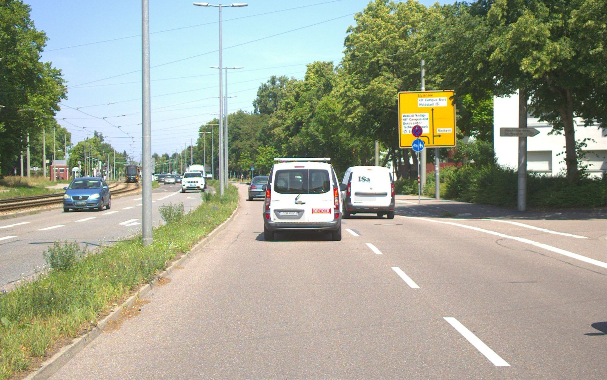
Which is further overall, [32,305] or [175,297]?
[175,297]

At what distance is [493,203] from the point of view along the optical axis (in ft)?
158

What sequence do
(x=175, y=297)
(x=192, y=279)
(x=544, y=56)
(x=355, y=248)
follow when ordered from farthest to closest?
(x=544, y=56) → (x=355, y=248) → (x=192, y=279) → (x=175, y=297)

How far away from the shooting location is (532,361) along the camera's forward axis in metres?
8.90

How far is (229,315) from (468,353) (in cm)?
319

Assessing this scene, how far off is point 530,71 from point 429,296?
1006 inches

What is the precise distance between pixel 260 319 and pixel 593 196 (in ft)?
99.2

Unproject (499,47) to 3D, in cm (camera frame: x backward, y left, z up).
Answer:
(-3710, -678, 473)

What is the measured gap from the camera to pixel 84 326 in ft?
30.8

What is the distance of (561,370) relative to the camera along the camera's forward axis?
8.41 metres

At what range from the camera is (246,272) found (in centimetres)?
1634

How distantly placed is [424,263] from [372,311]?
6393 mm

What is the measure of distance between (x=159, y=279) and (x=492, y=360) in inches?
240

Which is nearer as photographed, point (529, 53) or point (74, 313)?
point (74, 313)

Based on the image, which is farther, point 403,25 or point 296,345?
point 403,25

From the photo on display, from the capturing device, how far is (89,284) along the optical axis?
38.6 ft

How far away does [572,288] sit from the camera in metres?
14.5

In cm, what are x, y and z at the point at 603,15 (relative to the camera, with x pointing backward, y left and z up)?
(-3601, -1004, 562)

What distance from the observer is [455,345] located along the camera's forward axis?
9744 millimetres

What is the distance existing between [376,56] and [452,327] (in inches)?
2400

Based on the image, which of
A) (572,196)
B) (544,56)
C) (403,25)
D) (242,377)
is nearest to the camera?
(242,377)

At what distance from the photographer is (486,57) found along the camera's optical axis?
37542 mm

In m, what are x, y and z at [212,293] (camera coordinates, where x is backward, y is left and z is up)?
(-13.57, 1.12, -1.33)
